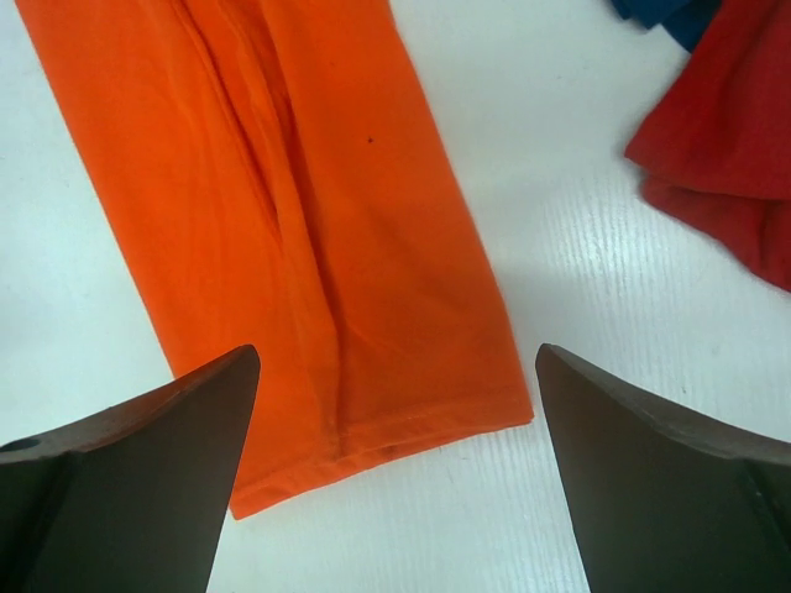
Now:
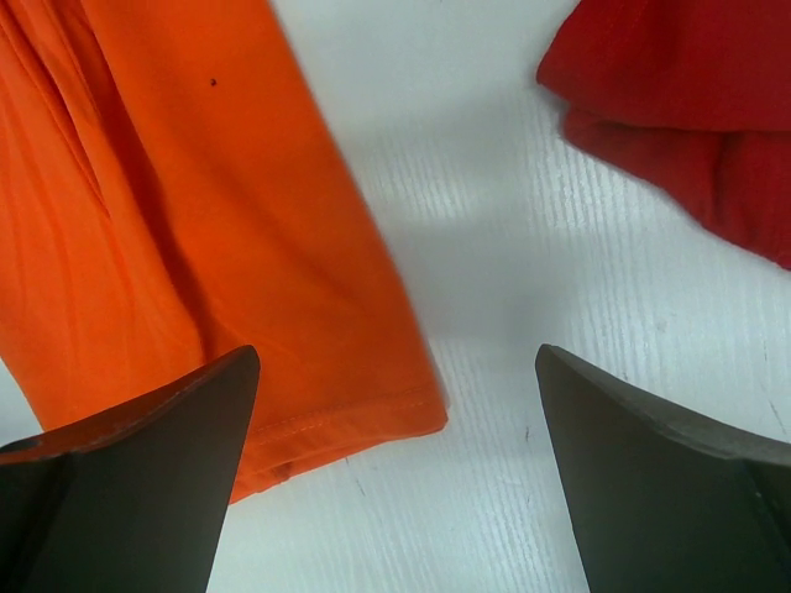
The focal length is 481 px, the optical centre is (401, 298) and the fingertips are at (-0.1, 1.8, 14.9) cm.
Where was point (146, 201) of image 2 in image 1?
[310, 224]
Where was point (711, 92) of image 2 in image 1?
[759, 170]
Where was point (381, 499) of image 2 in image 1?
[466, 489]
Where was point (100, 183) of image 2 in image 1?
[278, 208]
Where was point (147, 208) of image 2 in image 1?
[311, 229]
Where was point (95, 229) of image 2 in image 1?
[258, 241]
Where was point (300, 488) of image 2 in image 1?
[398, 471]
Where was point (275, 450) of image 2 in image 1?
[385, 433]
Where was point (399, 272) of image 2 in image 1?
[502, 293]
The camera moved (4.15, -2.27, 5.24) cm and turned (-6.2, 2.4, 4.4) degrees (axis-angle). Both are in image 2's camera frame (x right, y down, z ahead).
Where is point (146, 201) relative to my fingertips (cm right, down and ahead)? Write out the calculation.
Same point in image 1: (310, 224)
Lens distortion: small
Without the rotation = (310, 224) rotated by (6.2, -2.4, -4.4) degrees = (279, 177)
Disparity in x = 279 − 146 = 133 px
Pixels from centre = 279 − 401 = -122 px
Depth = (focal length × move right − pixels from centre × move ahead) / disparity = (481 × 4.15 − (-122) × 5.24) / 133 = (1996.15 − (-639.28)) / 133 = 2635.43 / 133 = 19.8 cm
Right of the camera = (x − centre x) × depth / focal length = (146 − 401) × 19.8 / 481 = -10.5 cm
Down from the camera = (y − centre y) × depth / focal length = (201 − 298) × 19.8 / 481 = -4.0 cm
Offset = (right, down, depth) − fingertips = (-10.5, -4.0, 19.8) − (-0.1, 1.8, 14.9) = (-10.4, -5.8, 4.9) cm
Between the fingers? no
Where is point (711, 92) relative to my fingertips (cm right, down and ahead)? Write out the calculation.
Same point in image 1: (759, 170)
Lens distortion: small, but there's too little parallax to triangulate reliably
Depth ≈ 14.3 cm
Right of the camera = (x − centre x) × depth / focal length = (711 − 401) × 14.3 / 481 = 9.2 cm
Down from the camera = (y − centre y) × depth / focal length = (92 − 298) × 14.3 / 481 = -6.1 cm
Offset = (right, down, depth) − fingertips = (9.2, -6.1, 14.3) − (-0.1, 1.8, 14.9) = (9.3, -7.9, -0.6) cm
Between the fingers? no
